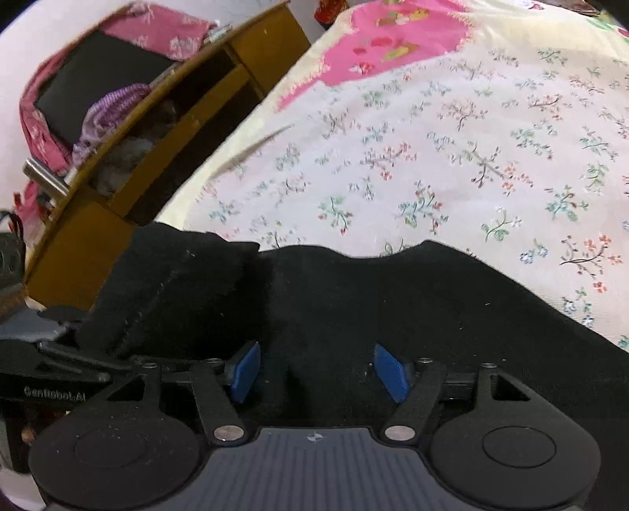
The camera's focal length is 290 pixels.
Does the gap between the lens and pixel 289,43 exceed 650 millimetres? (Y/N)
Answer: Y
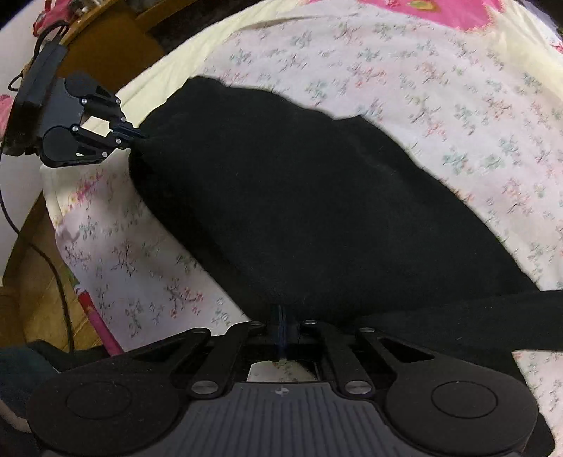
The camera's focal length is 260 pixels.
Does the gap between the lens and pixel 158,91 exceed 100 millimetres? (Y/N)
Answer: Y
